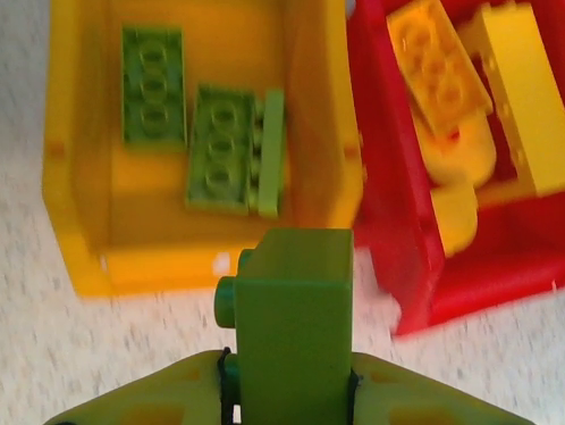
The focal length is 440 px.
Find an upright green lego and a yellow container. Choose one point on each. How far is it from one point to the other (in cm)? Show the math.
Upright green lego: at (293, 307), depth: about 7.0 cm
Yellow container: at (90, 226), depth: about 18.3 cm
Gap in the image plane: about 8.2 cm
Depth gap = 18.3 - 7.0 = 11.3 cm
Distance = sqrt(gap in the image plane^2 + depth gap^2) = sqrt(8.2^2 + 11.3^2) = 14.0 cm
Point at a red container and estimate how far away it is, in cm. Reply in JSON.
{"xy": [419, 274], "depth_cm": 19.3}
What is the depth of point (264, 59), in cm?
25.8
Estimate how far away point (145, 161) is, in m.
0.236
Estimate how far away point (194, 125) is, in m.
0.223
